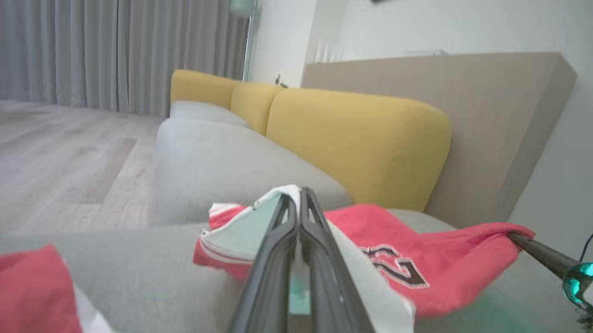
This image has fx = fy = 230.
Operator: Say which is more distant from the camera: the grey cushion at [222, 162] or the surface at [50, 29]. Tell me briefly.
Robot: The surface at [50, 29].
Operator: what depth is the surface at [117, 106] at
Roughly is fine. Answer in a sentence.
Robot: The camera is 2.8 meters from the surface at [117, 106].
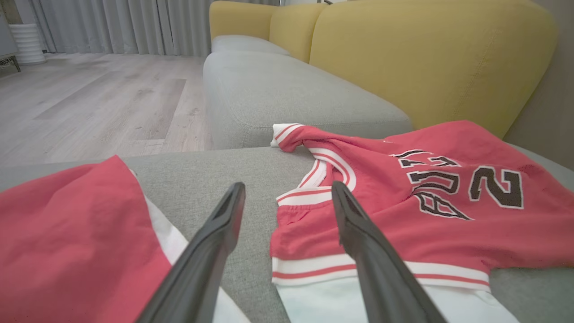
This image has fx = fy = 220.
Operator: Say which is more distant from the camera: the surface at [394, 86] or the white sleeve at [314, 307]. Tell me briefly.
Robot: The surface at [394, 86].
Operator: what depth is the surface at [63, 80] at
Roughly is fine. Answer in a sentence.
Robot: The camera is 1.7 meters from the surface at [63, 80].
